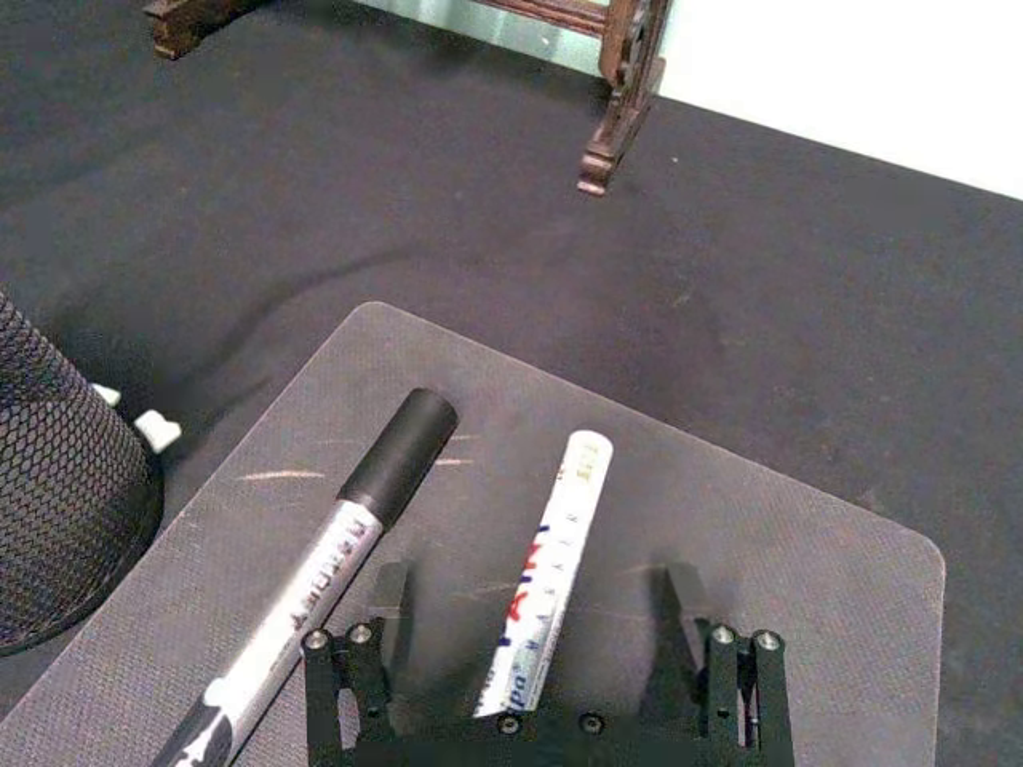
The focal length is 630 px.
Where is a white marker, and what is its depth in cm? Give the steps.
Location: (552, 536)
Edges: (523, 570), (573, 587)
Size in the image = sqrt((573 - 523)^2 + (587 - 570)^2) = 53 px
Actual size ≈ 1.5 cm
Depth = focal length * actual size / size in the image = 630 * 1.5 / 53 = 17.8 cm
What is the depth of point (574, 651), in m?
0.182
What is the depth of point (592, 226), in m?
0.286
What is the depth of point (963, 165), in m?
0.308
